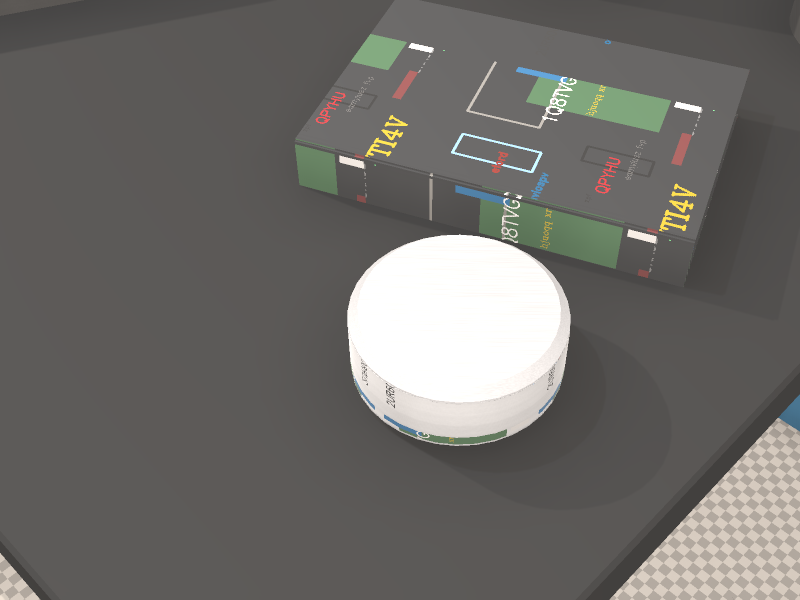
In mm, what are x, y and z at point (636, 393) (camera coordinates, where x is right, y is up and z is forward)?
(93, -37, 433)

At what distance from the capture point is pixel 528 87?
520mm

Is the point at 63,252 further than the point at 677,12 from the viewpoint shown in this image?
No

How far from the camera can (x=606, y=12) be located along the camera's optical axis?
1.998 ft

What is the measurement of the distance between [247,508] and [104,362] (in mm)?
94

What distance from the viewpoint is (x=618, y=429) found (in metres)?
0.42

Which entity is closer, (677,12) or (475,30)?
(475,30)

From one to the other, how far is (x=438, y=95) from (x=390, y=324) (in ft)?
0.49

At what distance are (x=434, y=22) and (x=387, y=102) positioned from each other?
68mm

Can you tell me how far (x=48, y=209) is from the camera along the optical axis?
1.674 ft

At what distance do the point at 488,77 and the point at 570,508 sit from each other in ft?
0.73

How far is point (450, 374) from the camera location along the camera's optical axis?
39.7 cm

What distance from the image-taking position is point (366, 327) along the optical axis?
412 millimetres

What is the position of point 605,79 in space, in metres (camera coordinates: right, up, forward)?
(0.097, 0.104, 0.523)

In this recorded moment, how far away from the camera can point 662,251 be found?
1.511 ft

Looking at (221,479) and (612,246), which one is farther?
(612,246)

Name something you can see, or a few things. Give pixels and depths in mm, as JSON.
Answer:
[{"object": "book", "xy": [528, 136], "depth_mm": 496}]

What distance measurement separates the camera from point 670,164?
1.581ft
